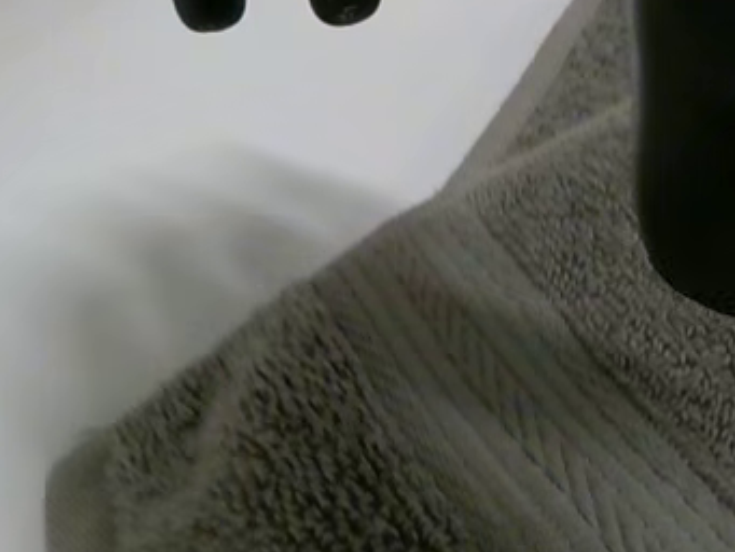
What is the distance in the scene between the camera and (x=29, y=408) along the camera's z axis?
0.255 m

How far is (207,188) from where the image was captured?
0.303 meters

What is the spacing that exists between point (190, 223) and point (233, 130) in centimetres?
5.0

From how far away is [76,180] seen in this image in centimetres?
32.6

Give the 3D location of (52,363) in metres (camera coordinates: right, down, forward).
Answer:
(-0.099, 0.027, 0.265)

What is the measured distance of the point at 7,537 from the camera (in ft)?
0.751

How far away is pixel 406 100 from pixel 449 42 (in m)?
0.039

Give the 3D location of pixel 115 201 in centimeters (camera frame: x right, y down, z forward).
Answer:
(-9.4, -2.8, 31.1)

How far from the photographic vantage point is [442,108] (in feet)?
1.006

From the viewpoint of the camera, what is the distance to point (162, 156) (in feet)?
1.059

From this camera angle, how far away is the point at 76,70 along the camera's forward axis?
1.272ft

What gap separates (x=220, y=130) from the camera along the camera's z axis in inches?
12.79

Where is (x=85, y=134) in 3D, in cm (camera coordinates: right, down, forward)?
(-11.9, -6.0, 34.8)

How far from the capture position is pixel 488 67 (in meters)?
0.317
